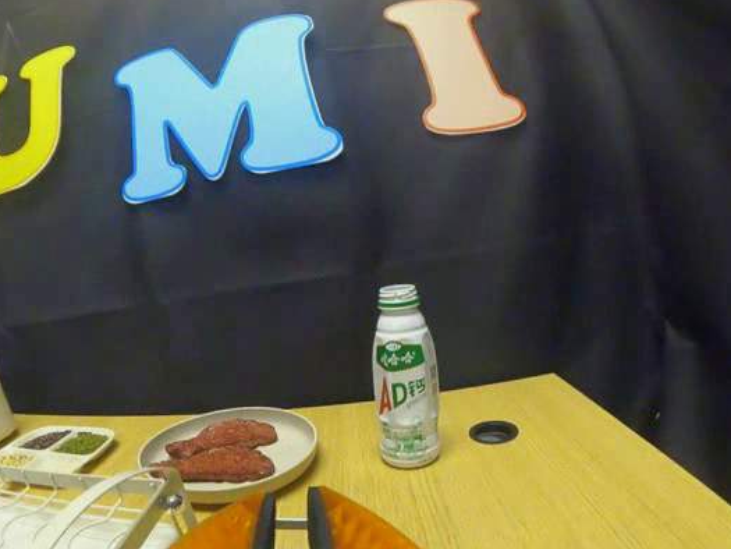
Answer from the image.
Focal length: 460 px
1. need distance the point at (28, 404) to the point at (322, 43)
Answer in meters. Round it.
Between the point at (28, 404) and the point at (322, 43), the distance is 0.86 m.
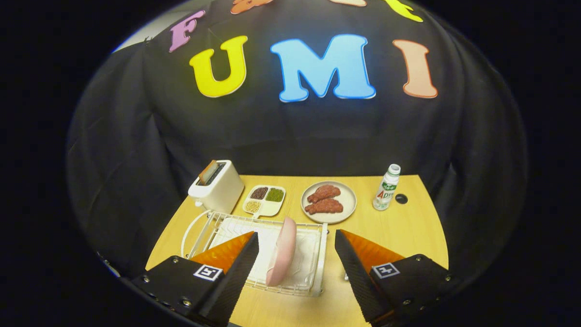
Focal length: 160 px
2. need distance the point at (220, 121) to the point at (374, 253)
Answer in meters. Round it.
Between the point at (220, 121) and the point at (374, 253), the distance is 0.75 m.
